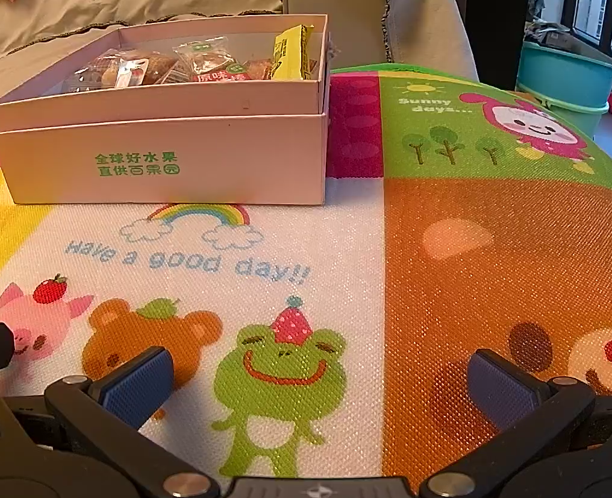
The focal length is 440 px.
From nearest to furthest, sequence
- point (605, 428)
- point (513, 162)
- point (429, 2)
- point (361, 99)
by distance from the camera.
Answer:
1. point (605, 428)
2. point (513, 162)
3. point (361, 99)
4. point (429, 2)

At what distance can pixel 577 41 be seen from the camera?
9.179 ft

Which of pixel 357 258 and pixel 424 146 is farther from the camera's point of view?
pixel 424 146

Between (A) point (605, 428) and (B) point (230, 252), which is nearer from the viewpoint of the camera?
(A) point (605, 428)

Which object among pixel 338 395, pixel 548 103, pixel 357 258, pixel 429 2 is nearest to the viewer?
pixel 338 395

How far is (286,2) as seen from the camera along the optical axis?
62.8cm

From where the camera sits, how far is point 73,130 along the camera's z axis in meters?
0.21

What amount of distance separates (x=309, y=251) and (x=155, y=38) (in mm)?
281

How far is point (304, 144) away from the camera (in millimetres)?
212

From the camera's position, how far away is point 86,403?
0.246ft

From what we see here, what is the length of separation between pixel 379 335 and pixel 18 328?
155 mm

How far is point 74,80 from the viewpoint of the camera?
277 mm

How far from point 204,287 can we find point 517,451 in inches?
5.86

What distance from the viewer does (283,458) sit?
0.417ft

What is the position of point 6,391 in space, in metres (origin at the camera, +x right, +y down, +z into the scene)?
(-0.109, 0.052, 0.131)

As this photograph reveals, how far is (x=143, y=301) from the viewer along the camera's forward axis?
18.2 cm

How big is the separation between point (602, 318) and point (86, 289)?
22.6 centimetres

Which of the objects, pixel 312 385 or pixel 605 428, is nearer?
pixel 605 428

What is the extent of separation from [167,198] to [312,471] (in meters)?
0.17

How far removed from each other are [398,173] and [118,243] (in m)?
0.16

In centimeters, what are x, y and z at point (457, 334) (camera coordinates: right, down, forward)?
(5.7, 3.2, 16.1)

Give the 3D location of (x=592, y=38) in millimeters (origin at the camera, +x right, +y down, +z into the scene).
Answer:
(2313, -1712, 2805)

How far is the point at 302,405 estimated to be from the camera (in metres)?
0.14
